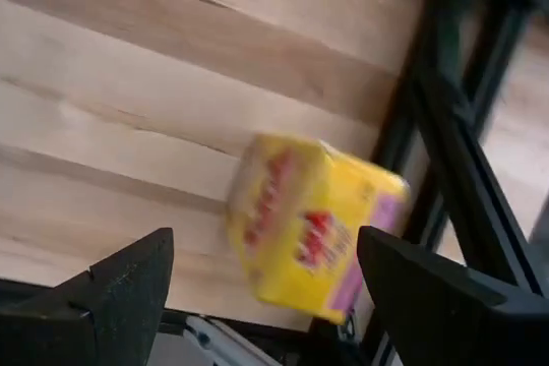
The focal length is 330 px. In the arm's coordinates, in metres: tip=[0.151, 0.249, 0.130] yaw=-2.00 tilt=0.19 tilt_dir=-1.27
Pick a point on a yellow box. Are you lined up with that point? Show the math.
Yellow box: at (309, 192)
Spot straight below the gripper: (226, 165)
Error right in the picture: about 0.021 m
Error up in the picture: about 0.009 m, ignoring height (the point only appears below the landing spot because of the viewpoint)
Picture right, in the arm's axes = (cos(yaw), sin(yaw)) = (cos(-2.00), sin(-2.00)) = (-0.416, -0.909)
Picture up, in the arm's axes = (-sin(yaw), cos(yaw)) = (0.909, -0.416)
Move = error right * picture right + error up * picture up = 0.021 * (-0.416, -0.909) + 0.009 * (0.909, -0.416) = (-0.001, -0.023) m
Goal = tip + move = (0.151, 0.249) + (-0.001, -0.023) = (0.150, 0.226) m
Length of the move = sqrt((-0.001)^2 + (-0.023)^2) = 0.023 m
Lined up (within 0.02 m)? 0.023 >= 0.02, so no
